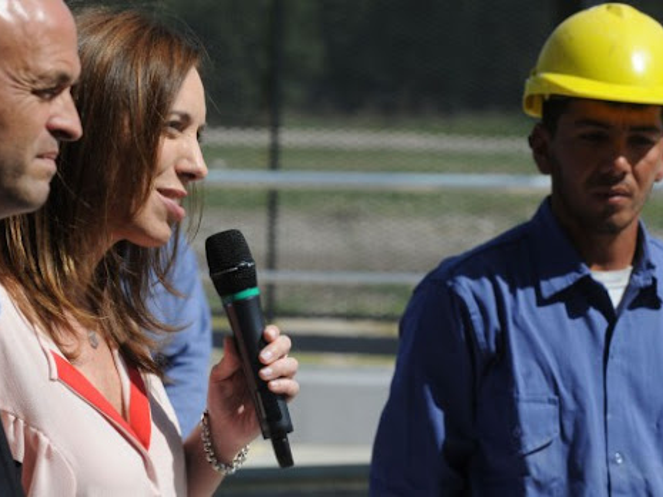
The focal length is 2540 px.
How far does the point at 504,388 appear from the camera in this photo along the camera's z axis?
16.7 ft

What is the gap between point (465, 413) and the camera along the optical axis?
5.12 metres

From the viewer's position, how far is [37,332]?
4106mm

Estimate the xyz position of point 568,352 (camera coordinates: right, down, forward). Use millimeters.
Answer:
(480, 211, 5157)

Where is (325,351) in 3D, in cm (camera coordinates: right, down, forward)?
(-3, 55, 1355)

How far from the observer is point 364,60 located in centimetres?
1575

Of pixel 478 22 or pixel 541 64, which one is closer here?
pixel 541 64

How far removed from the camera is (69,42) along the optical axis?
3.58 m

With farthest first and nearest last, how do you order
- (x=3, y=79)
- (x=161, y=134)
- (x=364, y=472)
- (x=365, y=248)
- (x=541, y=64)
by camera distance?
(x=365, y=248), (x=364, y=472), (x=541, y=64), (x=161, y=134), (x=3, y=79)

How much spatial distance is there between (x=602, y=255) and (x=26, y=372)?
1.86 metres

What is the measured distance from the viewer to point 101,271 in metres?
4.71

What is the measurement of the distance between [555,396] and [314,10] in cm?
1013

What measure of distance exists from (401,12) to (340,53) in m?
0.59

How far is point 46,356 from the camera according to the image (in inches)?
159

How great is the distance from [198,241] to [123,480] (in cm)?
1242

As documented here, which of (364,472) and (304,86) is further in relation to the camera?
(304,86)

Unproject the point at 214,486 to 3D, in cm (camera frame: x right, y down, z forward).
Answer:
(-22, 44, 471)

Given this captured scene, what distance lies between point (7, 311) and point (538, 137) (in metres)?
1.94

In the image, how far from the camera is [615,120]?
5452mm

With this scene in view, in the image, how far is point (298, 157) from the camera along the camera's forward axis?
51.5 feet

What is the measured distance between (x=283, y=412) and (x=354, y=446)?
7559 millimetres

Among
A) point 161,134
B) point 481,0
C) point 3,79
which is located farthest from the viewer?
point 481,0

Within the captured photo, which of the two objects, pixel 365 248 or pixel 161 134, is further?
pixel 365 248
